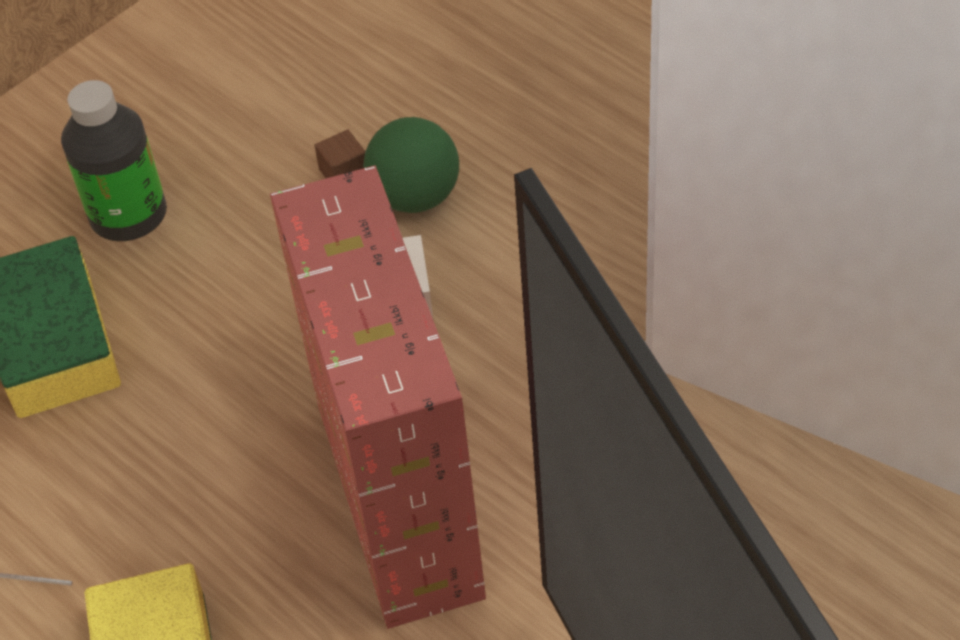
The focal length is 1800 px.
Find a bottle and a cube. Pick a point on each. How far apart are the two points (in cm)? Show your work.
Bottle: at (112, 164), depth ≈ 120.9 cm
Cube: at (339, 154), depth ≈ 127.0 cm
Difference in the image plane ≈ 14.8 cm
Depth difference = 127.0 - 120.9 = 6.1 cm
Distance = √(difference in the image plane² + depth difference²) = √(14.8² + 6.1²) = 16.0 cm
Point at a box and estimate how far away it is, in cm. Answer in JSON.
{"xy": [383, 394], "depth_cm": 91.5}
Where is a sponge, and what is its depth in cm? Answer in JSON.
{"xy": [51, 329], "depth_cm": 117.2}
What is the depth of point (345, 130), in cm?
128.4
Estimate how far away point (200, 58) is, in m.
1.38
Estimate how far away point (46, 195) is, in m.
1.30
